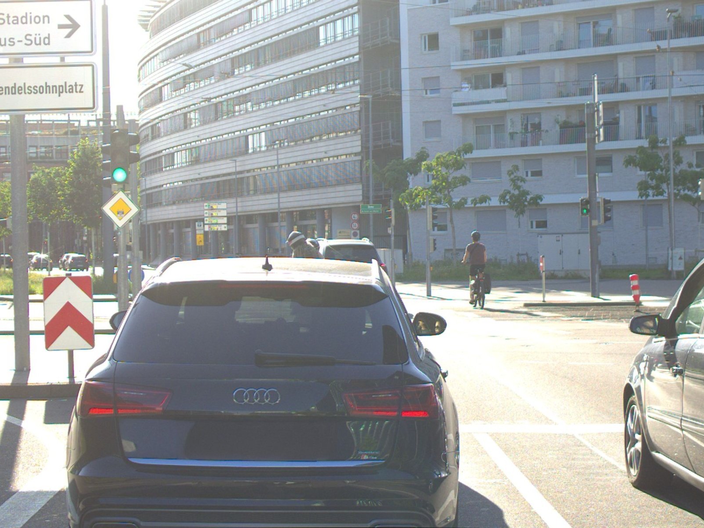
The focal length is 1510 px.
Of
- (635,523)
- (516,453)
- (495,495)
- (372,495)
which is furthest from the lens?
(516,453)

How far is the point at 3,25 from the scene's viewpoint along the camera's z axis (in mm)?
16434

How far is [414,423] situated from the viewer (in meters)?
6.35

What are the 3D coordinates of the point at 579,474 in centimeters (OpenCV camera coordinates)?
(152, 140, 1007)

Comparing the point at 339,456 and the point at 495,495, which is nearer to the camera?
the point at 339,456

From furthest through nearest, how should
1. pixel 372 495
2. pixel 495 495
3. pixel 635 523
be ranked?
pixel 495 495 → pixel 635 523 → pixel 372 495

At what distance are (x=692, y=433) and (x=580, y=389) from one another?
24.4ft

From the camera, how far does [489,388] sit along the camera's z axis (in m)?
15.5

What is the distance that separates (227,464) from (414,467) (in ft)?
2.59

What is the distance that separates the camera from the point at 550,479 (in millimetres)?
9833

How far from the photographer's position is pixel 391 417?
637 centimetres

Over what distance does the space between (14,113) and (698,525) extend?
10351 mm

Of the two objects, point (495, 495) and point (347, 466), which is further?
point (495, 495)

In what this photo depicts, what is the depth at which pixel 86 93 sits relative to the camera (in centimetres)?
1642

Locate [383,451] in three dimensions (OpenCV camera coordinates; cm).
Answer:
(13, 77, 626)

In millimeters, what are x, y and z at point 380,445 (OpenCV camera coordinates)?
(119, 755, 6326)

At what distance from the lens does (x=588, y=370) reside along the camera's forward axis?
1750 centimetres

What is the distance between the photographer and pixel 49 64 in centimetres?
1657

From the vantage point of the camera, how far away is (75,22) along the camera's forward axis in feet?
53.9

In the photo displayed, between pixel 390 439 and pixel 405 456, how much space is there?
0.09 meters

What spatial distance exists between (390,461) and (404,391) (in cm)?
30

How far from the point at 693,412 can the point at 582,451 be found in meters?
3.35
